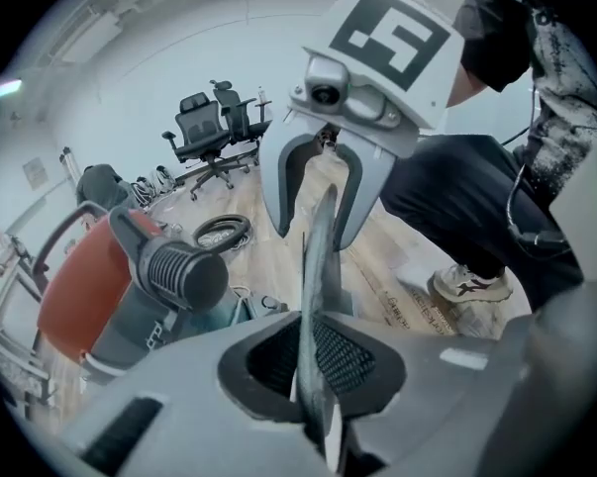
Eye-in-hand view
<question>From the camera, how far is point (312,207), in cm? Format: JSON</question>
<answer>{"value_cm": 82.6}</answer>
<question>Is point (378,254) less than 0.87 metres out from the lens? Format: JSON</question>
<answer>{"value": true}</answer>
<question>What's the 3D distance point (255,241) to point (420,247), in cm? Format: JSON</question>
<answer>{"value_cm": 72.3}</answer>
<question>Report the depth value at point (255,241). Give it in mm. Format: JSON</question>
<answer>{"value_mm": 687}</answer>
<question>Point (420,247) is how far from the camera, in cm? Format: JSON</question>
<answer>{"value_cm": 51.2}</answer>
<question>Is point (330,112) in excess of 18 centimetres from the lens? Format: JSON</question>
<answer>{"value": false}</answer>
